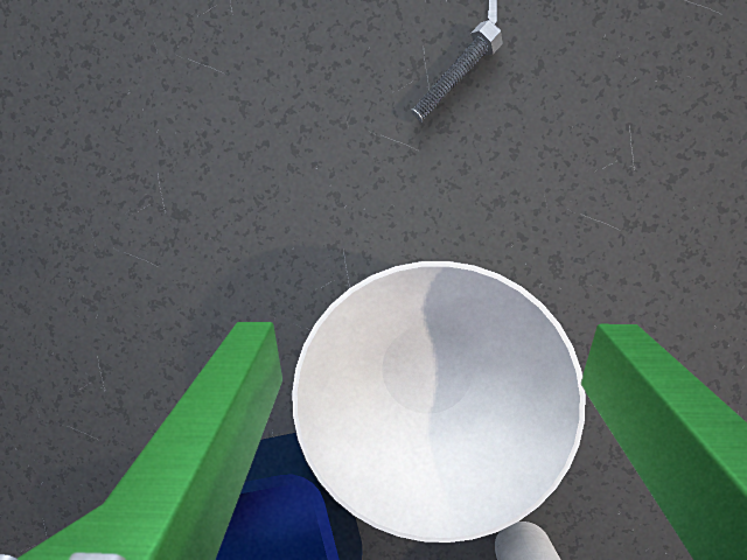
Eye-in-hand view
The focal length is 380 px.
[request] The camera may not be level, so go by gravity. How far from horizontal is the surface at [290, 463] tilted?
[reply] about 90 degrees
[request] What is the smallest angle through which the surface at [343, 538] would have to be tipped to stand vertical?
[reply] about 0 degrees
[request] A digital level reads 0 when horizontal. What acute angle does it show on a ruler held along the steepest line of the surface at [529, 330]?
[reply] about 63 degrees
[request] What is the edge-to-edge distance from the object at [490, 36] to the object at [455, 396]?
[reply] about 0.111 metres
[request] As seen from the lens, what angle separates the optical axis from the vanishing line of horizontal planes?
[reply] about 84 degrees
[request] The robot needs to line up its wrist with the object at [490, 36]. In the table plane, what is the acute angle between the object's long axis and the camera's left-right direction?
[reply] about 47 degrees
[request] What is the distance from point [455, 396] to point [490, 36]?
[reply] about 0.259 metres
